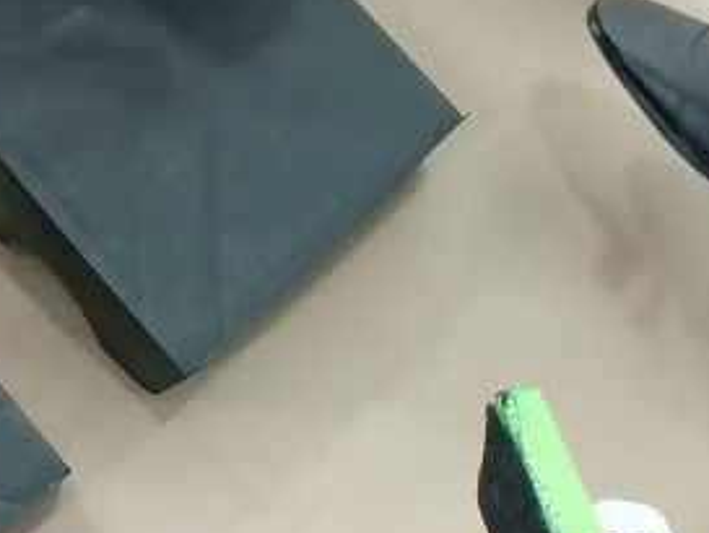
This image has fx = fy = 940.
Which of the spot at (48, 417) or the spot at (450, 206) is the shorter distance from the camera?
Looking at the spot at (48, 417) and the spot at (450, 206), the camera sits closer to the spot at (48, 417).
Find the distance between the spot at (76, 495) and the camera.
From the look of it, the spot at (76, 495) is 44.4 centimetres from the camera.
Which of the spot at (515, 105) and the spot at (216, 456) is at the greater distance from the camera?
Of the two, the spot at (515, 105) and the spot at (216, 456), the farther is the spot at (515, 105).
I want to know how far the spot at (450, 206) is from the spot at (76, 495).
Measured point to point, the spot at (450, 206) and the spot at (76, 495) are 27.0 centimetres apart.
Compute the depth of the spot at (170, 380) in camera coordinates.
From the lens, the spot at (170, 380) is about 44.2 centimetres away.
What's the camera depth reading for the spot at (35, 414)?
The distance from the camera to the spot at (35, 414) comes out to 45.6 centimetres.
